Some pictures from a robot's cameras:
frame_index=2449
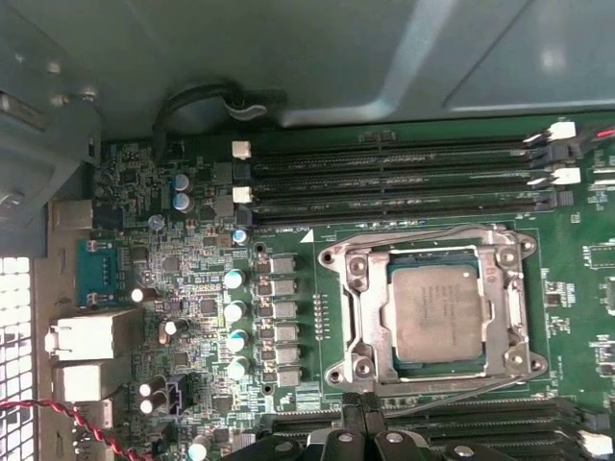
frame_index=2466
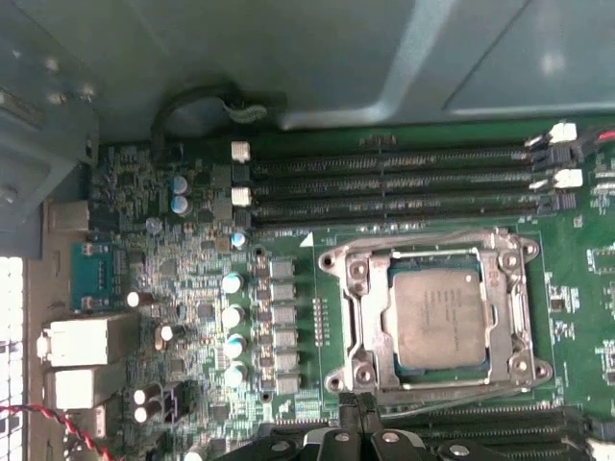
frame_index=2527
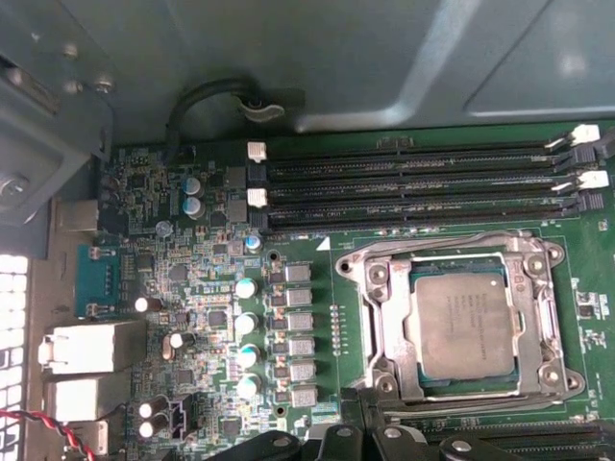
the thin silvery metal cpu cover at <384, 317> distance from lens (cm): 16
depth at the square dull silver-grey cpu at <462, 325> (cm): 16
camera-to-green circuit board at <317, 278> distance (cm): 17
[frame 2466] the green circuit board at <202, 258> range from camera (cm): 18
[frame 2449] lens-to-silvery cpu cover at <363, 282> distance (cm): 18
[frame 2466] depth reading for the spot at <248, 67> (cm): 13
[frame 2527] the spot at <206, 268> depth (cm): 17
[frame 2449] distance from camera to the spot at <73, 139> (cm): 13
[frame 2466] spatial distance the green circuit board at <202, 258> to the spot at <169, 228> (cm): 2
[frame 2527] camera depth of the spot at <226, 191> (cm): 18
